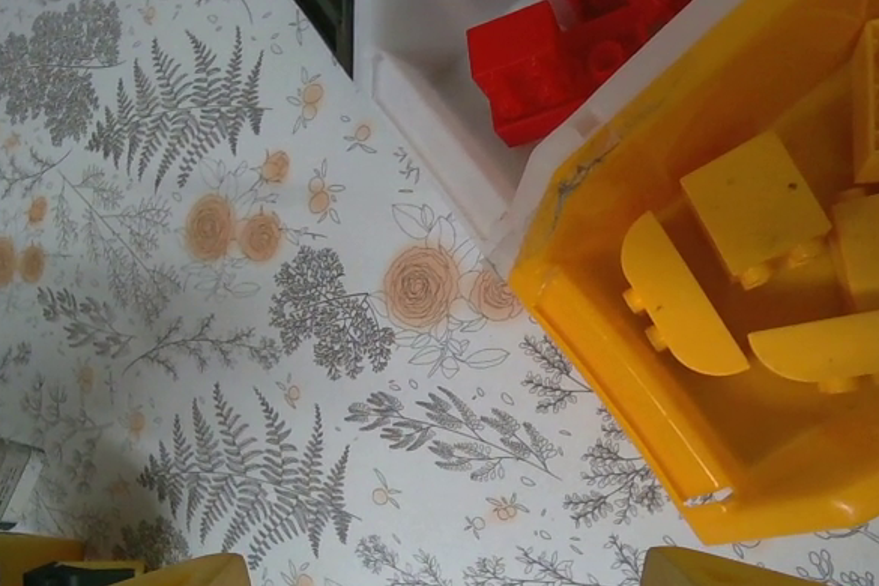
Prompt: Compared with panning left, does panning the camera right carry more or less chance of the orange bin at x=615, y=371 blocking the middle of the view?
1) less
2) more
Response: 2)

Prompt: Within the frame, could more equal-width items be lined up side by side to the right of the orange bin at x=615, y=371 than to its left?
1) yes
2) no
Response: 2)

